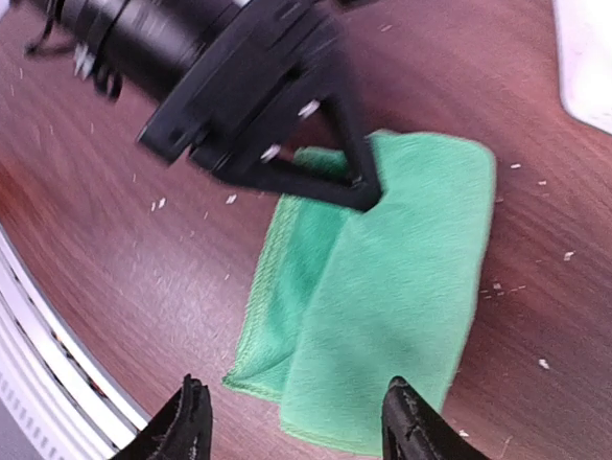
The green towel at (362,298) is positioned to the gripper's right.
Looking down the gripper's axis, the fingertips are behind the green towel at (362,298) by 5.9 cm.
